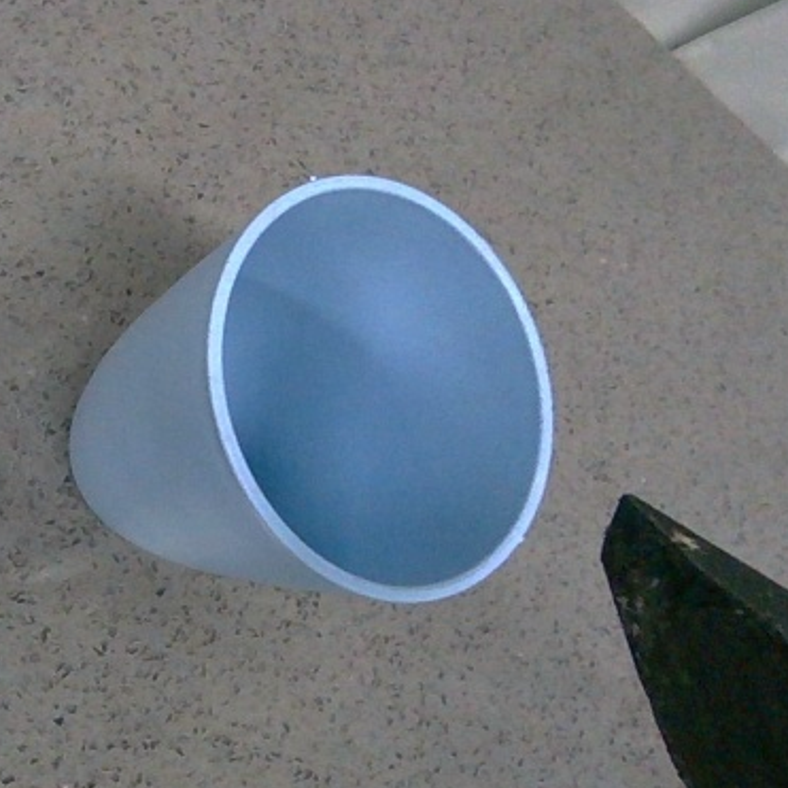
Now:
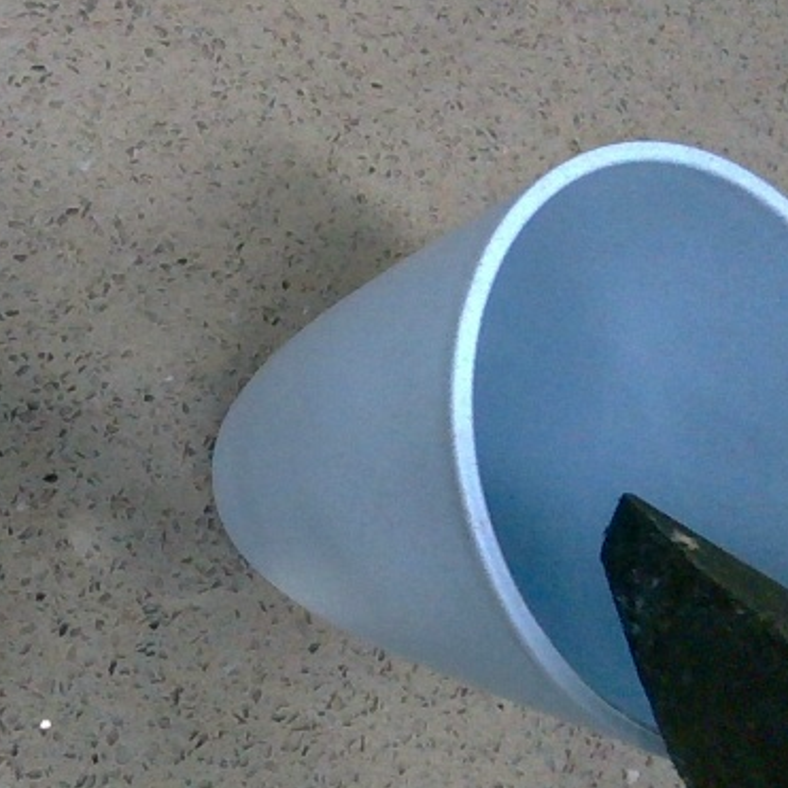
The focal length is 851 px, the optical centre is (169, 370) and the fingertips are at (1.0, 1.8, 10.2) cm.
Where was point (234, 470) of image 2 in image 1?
[86, 445]
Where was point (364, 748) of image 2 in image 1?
[205, 673]
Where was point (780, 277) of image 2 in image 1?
[465, 273]
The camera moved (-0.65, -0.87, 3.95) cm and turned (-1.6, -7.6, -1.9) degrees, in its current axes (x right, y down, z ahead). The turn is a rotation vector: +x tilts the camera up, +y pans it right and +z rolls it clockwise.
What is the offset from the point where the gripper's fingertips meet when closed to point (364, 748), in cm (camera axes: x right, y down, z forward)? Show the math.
Same point in image 1: (205, 673)
Lens distortion: small
Corrected for the turn = (205, 673) rotated by (1.6, 7.6, 1.9) degrees = (309, 653)
Shift in y = 653 - 748 = -95 px
Pixels from centre = 653 - 370 = 283 px
Depth = (focal length × move down - pixels from centre × move ahead) / shift = (851 × (-0.87) - 283 × 3.95) / (-95) = (-740.37 - 1117.85) / (-95) = -1858.22 / (-95) = 19.6 cm
Right of the camera = (x - centre x) × depth / focal length = (364 - 169) × 19.6 / 851 = 4.5 cm
Down from the camera = (y - centre y) × depth / focal length = (748 - 370) × 19.6 / 851 = 8.7 cm
Offset = (right, down, depth) - fingertips = (4.5, 8.7, 19.6) - (1.0, 1.8, 10.2) = (3.5, 6.9, 9.4) cm
Is that point where the fingertips would close? no
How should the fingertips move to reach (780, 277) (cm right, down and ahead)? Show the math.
Same point in image 1: (465, 273)
Lens distortion: small
Corrected for the turn = (465, 273) rotated by (1.6, 7.6, 1.9) degrees = (604, 255)
Shift in x = 604 - 780 = -176 px
Pixels from centre = 604 - 169 = 435 px
Depth = (focal length × move right - pixels from centre × move ahead) / shift = (851 × (-0.65) - 435 × 3.95) / (-176) = (-553.15 - 1718.25) / (-176) = -2271.4 / (-176) = 12.9 cm
Right of the camera = (x - centre x) × depth / focal length = (780 - 169) × 12.9 / 851 = 9.3 cm
Down from the camera = (y - centre y) × depth / focal length = (277 - 370) × 12.9 / 851 = -1.4 cm
Offset = (right, down, depth) - fingertips = (9.3, -1.4, 12.9) - (1.0, 1.8, 10.2) = (8.3, -3.2, 2.7) cm
Is that point where the fingertips would close? no
